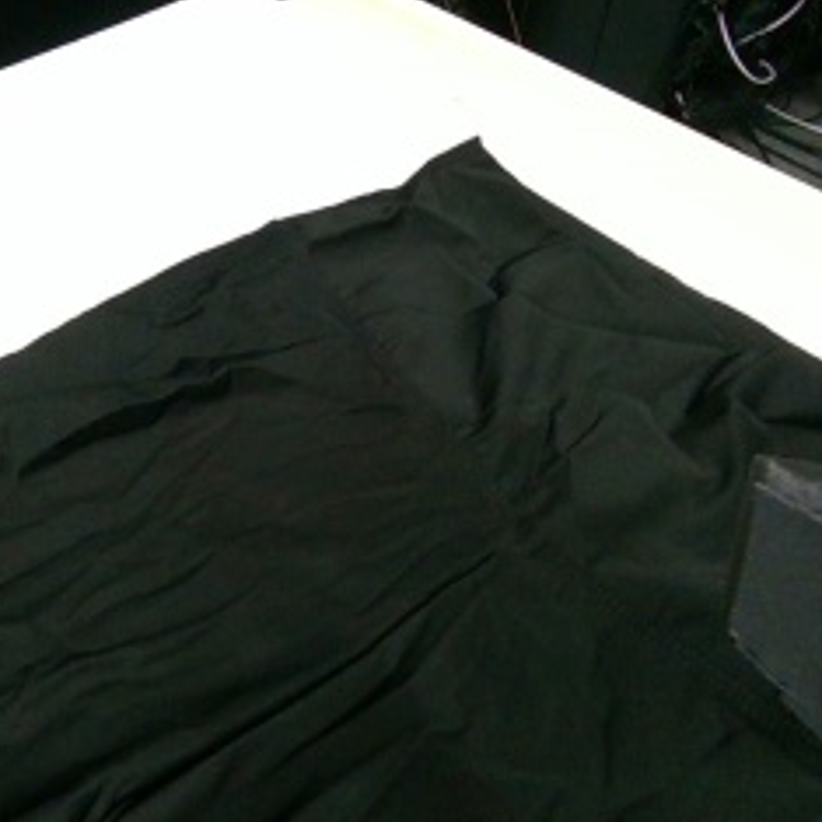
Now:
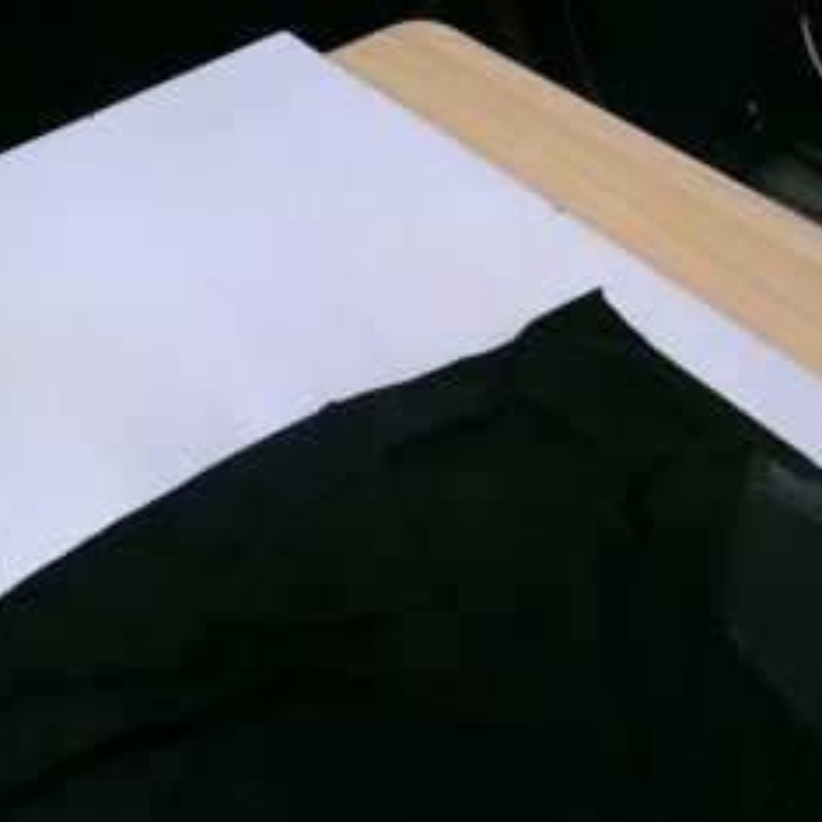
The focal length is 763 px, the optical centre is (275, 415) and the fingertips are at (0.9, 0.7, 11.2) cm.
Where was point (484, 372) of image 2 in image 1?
[389, 196]
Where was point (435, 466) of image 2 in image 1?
[349, 253]
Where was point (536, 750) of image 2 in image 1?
[415, 416]
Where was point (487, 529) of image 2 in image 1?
[387, 293]
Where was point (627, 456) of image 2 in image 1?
[496, 250]
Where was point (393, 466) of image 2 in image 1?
[317, 256]
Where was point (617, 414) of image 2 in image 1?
[488, 221]
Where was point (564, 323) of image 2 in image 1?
[450, 160]
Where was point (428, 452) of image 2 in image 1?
[344, 245]
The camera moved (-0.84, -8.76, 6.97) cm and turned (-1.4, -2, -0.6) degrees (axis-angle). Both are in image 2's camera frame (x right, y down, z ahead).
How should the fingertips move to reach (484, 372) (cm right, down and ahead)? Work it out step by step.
In image 1: (389, 196)
Lens distortion: small
Without the rotation = (389, 196) rotated by (1.4, 2, 0.6) degrees = (420, 176)
Parallax in y = 176 - 372 = -196 px
Pixels from centre = 176 - 415 = -239 px
Depth = (focal length * move down - pixels from centre * move ahead) / parallax = (763 * (-8.76) - (-239) * 6.97) / (-196) = (-6683.88 - (-1665.83)) / (-196) = -5018.05 / (-196) = 25.6 cm
Right of the camera = (x - centre x) * depth / focal length = (484 - 275) * 25.6 / 763 = 7.0 cm
Down from the camera = (y - centre y) * depth / focal length = (372 - 415) * 25.6 / 763 = -1.4 cm
Offset = (right, down, depth) - fingertips = (7.0, -1.4, 25.6) - (0.9, 0.7, 11.2) = (6.1, -2.1, 14.4) cm
Between the fingers? no
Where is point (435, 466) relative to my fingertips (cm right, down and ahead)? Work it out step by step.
In image 1: (349, 253)
Lens distortion: small
Without the rotation = (349, 253) rotated by (1.4, 2, 0.6) degrees = (378, 234)
Parallax in y = 234 - 466 = -232 px
Pixels from centre = 234 - 415 = -181 px
Depth = (focal length * move down - pixels from centre * move ahead) / parallax = (763 * (-8.76) - (-181) * 6.97) / (-232) = (-6683.88 - (-1261.57)) / (-232) = -5422.31 / (-232) = 23.4 cm
Right of the camera = (x - centre x) * depth / focal length = (435 - 275) * 23.4 / 763 = 4.9 cm
Down from the camera = (y - centre y) * depth / focal length = (466 - 415) * 23.4 / 763 = 1.6 cm
Offset = (right, down, depth) - fingertips = (4.9, 1.6, 23.4) - (0.9, 0.7, 11.2) = (4.0, 0.9, 12.2) cm
Between the fingers? no
